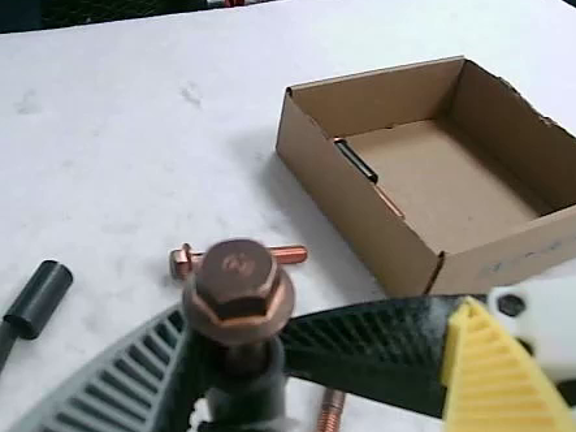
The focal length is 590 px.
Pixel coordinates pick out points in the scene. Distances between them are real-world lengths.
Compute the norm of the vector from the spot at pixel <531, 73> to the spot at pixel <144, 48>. I'd say 33.6 centimetres.
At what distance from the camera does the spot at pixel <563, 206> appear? I'd estimate 39.5 centimetres.
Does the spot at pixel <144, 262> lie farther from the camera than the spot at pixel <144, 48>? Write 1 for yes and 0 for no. 0
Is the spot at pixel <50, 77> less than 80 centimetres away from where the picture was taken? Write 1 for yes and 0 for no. 1
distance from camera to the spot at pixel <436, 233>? 36.1 centimetres, roughly.
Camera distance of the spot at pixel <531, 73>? I'd estimate 52.8 centimetres.
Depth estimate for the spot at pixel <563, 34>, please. Estimated at 59.6 centimetres.
